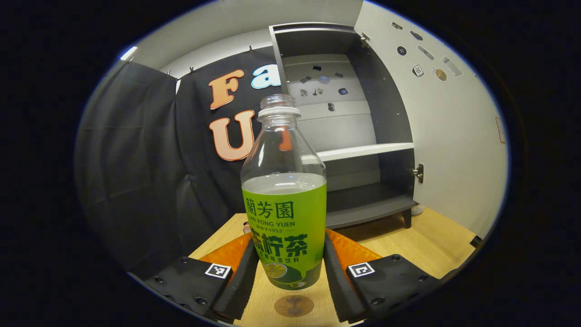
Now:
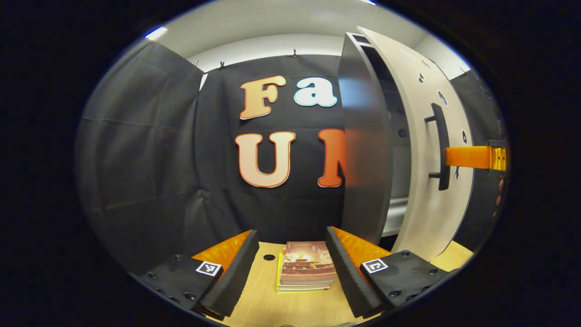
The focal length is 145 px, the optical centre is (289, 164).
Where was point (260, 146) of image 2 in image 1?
[229, 127]
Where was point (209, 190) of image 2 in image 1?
[194, 173]
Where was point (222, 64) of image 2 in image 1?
[192, 69]
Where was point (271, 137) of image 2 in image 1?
[236, 117]
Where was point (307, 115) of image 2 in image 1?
[262, 95]
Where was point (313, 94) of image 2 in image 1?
[266, 78]
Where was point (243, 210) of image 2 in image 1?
[225, 186]
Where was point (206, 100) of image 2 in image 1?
[182, 101]
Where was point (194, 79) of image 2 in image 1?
[169, 85]
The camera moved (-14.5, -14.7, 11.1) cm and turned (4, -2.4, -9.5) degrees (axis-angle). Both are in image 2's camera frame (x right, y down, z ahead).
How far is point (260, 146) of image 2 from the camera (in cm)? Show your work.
Match in image 1: (229, 127)
Lens distortion: too large to triangulate
Depth ≈ 72.5 cm
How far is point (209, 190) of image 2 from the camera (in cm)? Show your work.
Match in image 1: (194, 173)
Lens distortion: too large to triangulate
Depth ≈ 73.0 cm
